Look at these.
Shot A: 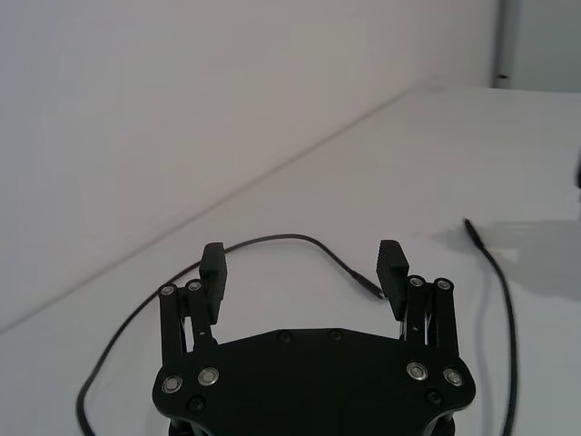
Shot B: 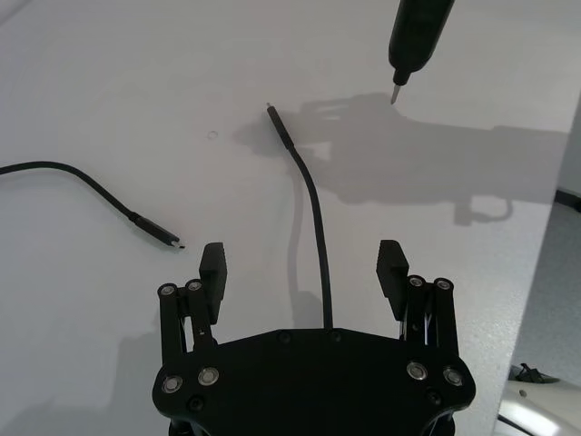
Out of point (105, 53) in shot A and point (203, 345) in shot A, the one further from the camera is point (105, 53) in shot A.
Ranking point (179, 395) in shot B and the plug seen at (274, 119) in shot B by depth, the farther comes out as the plug seen at (274, 119) in shot B.
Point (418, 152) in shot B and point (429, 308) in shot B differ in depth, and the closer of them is point (429, 308) in shot B.
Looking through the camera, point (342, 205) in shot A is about 43.7 cm away.
